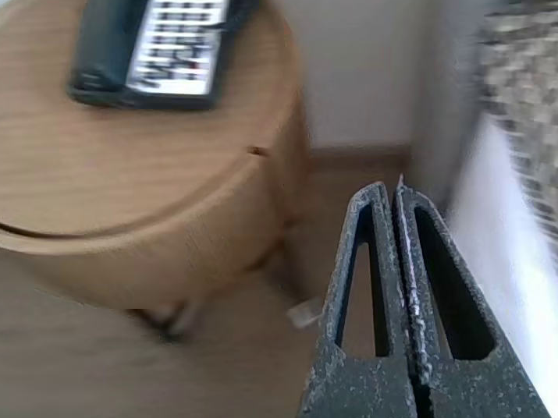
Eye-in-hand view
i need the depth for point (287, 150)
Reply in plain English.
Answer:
Around 516 millimetres.
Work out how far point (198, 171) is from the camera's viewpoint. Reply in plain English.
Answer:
Maybe 495 millimetres.
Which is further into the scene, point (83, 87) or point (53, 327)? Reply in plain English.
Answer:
Looks like point (53, 327).
